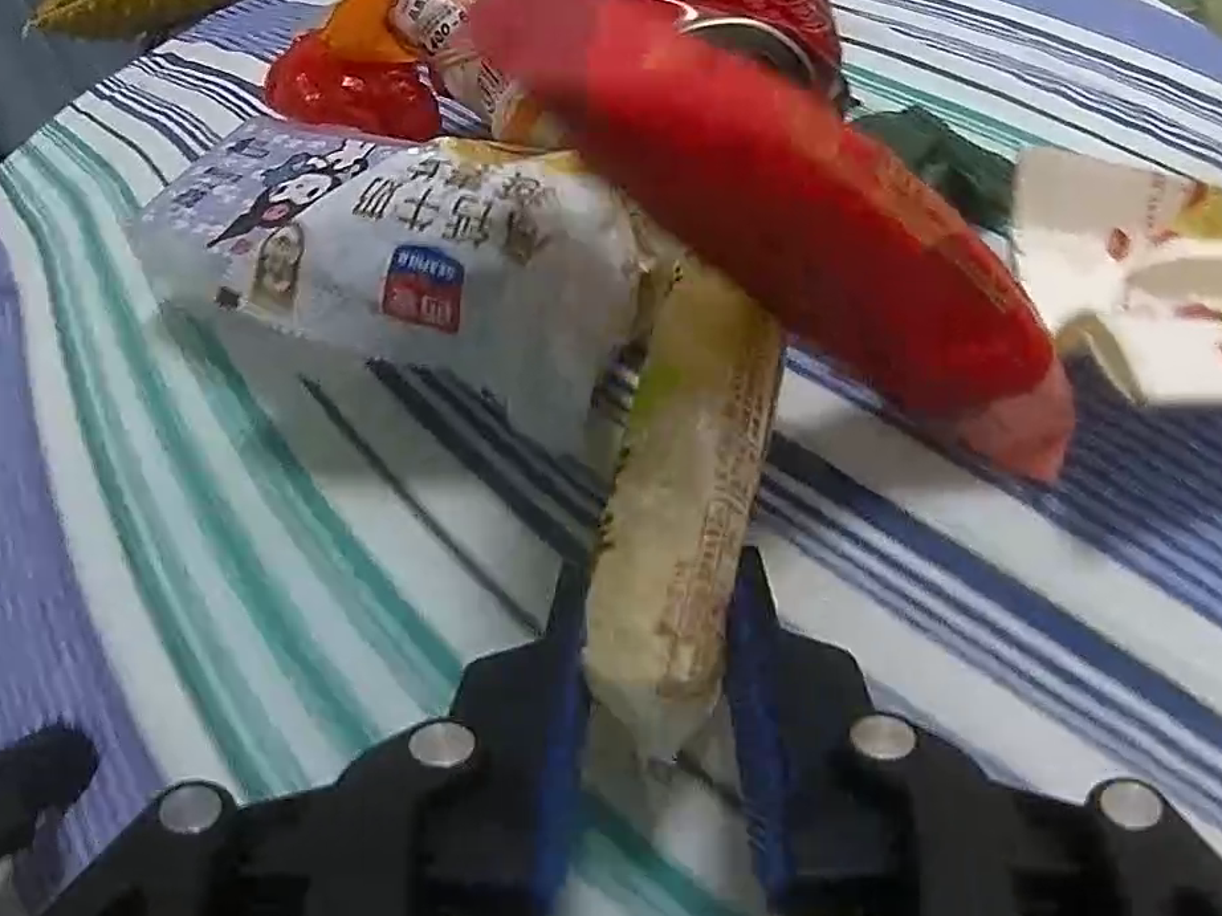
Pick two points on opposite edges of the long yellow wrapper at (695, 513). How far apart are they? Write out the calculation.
Actual size ≈ 2.0 cm
Edges: (609, 496), (746, 523)
Size in pixels = √((746 - 609)² + (523 - 496)²) = 140 px
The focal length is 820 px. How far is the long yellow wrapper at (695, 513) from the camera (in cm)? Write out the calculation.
Depth = focal length · actual size / size in pixels = 820 · 2.0 / 140 = 11.7 cm
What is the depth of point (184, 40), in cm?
39.4
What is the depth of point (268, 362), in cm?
19.7
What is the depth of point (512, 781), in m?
0.08
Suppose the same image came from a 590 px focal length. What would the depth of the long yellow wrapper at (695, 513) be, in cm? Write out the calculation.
Depth = focal length · actual size / size in pixels = 590 · 2.0 / 140 = 8.4 cm
